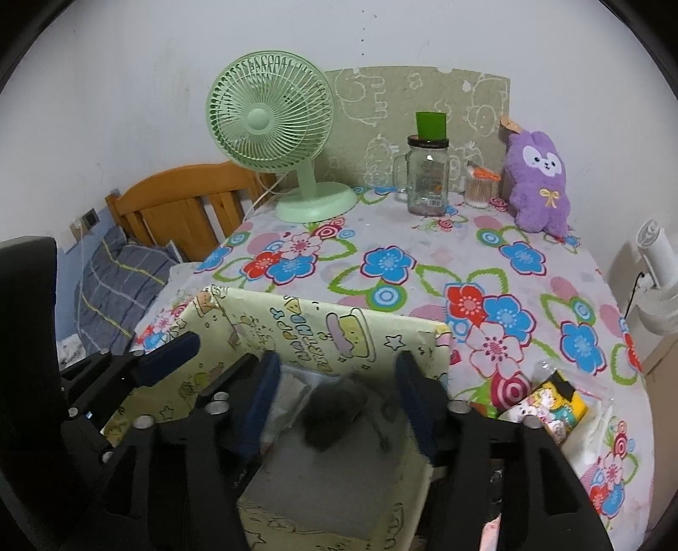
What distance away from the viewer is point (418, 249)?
37.1 cm

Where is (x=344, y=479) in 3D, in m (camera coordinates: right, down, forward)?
(0.006, 0.144, 0.161)

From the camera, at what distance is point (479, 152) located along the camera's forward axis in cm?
44.1

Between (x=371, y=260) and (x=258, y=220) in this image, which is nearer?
(x=371, y=260)

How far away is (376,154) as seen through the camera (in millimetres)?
524

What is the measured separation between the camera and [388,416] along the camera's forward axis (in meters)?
0.195

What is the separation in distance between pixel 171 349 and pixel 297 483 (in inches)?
5.39

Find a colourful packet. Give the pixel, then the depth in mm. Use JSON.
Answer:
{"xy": [546, 407], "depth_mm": 135}

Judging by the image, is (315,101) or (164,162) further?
(164,162)

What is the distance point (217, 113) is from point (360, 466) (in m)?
0.495

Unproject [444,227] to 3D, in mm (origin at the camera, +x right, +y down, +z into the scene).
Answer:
(183, -106, 408)

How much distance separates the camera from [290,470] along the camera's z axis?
16.9 cm

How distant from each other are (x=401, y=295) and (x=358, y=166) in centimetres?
38.6

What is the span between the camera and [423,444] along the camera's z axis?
7.1cm

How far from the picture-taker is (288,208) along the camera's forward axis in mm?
494

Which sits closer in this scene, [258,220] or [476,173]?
[476,173]

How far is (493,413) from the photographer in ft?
0.592

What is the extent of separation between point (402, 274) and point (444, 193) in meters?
0.193
